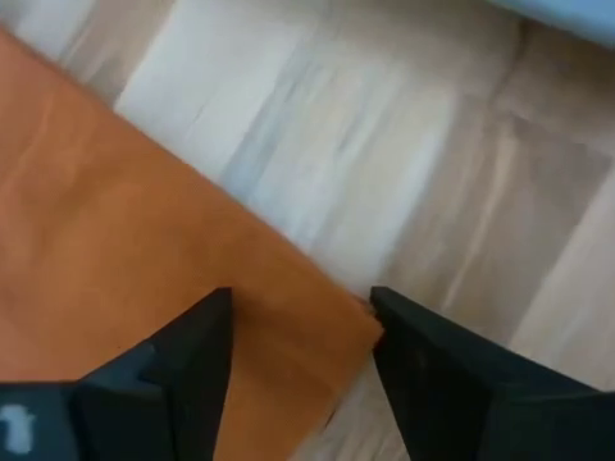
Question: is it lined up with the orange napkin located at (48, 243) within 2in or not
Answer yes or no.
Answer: no

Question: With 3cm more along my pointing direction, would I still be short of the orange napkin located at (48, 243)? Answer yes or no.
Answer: no

